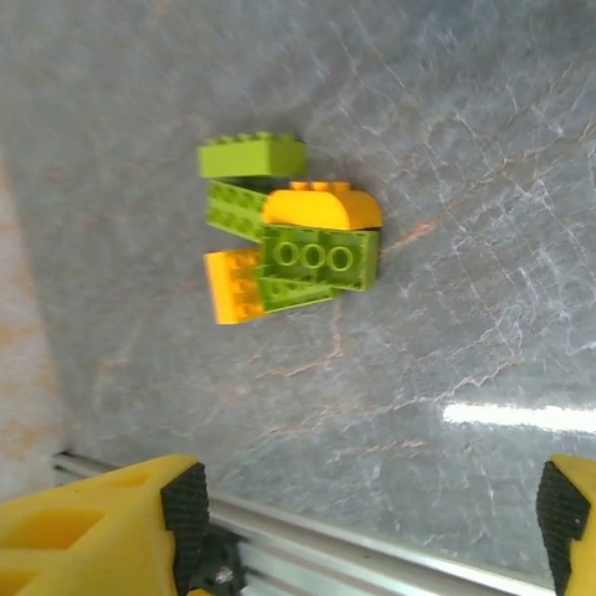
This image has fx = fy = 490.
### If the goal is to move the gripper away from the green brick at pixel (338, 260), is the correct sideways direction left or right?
right

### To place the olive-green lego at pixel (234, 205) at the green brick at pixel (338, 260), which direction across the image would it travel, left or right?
right

